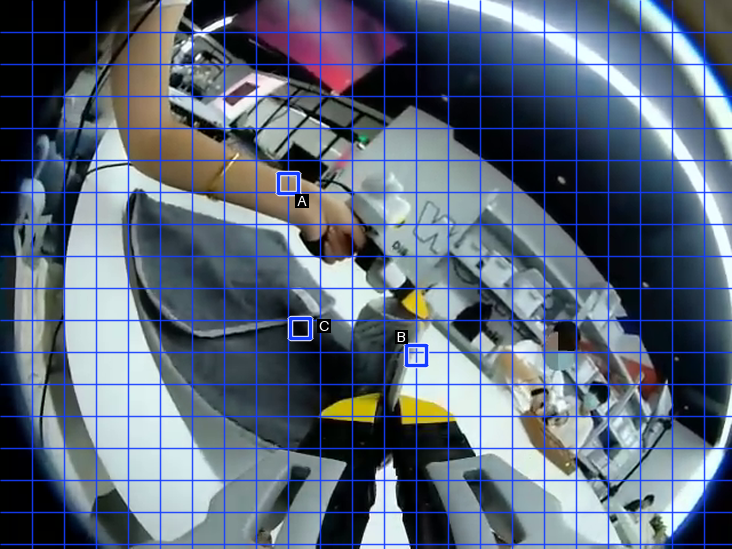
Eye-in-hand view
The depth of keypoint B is 57 cm.
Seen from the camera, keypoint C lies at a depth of 30 cm.
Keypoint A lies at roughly 24 cm from the camera.
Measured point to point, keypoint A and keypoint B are 47 cm apart.
